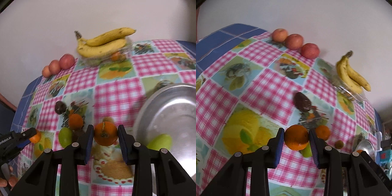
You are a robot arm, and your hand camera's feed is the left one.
Operator: Guess how far the metal bowl located at 180,105 is from the lens.
[A] 66mm
[B] 140mm
Robot: [B] 140mm
Operator: I need the actual distance from the green fruit located at 65,137 to the surface at 83,143, not the on-screen one.
[A] 171mm
[B] 120mm
Robot: [B] 120mm
Operator: Estimate the distance between the camera and the green fruit located at 65,137.
[A] 180mm
[B] 83mm
Robot: [A] 180mm
